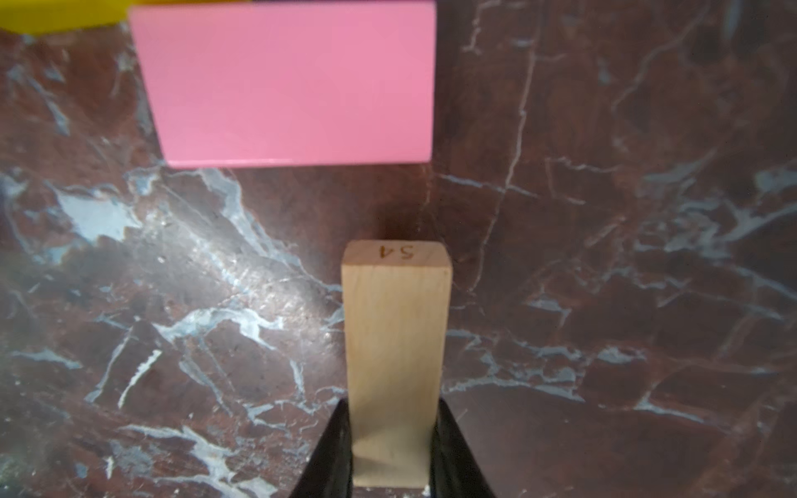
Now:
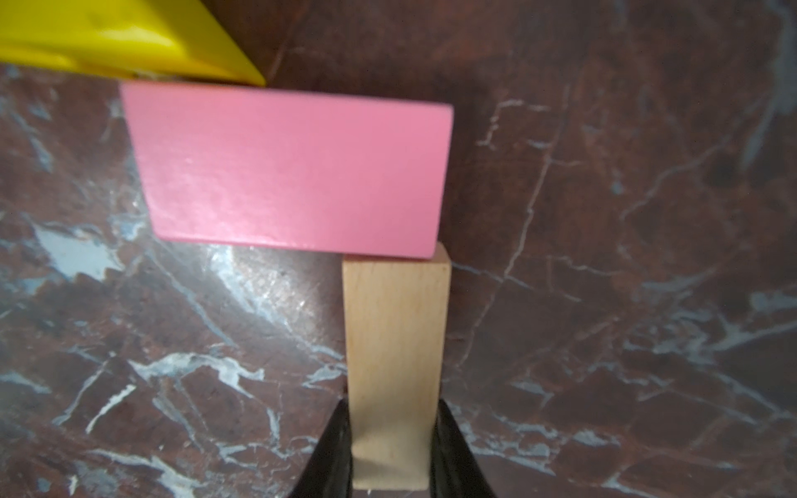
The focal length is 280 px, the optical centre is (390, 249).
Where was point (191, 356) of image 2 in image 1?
[211, 311]
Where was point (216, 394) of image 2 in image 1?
[239, 350]
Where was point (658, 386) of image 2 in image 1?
[675, 289]
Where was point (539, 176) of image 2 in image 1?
[526, 75]
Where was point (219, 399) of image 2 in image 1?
[243, 355]
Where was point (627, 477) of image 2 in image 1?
[659, 396]
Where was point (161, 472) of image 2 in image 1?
[193, 443]
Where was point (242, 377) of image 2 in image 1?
[262, 328]
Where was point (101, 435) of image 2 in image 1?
[133, 409]
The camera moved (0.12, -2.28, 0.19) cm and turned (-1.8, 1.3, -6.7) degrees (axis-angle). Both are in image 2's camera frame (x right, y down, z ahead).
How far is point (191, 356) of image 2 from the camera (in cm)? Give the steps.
In image 1: (211, 311)
Lens distortion: small
With the camera's turn undone = (211, 311) rotated by (1.8, -1.3, 6.7) degrees = (197, 281)
Shift in y = 281 - 356 = -75 px
Pixels from centre = 281 - 249 = 32 px
Depth = (focal length * move down - pixels from centre * move ahead) / shift = (280 * (-2.28) - 32 * 0.19) / (-75) = (-638.4 - 6.08) / (-75) = -644.48 / (-75) = 8.6 cm
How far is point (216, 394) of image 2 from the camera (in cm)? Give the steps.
In image 1: (239, 350)
Lens distortion: small, but non-square pixels can throw off triangulation
Depth by eye ≈ 9.5 cm
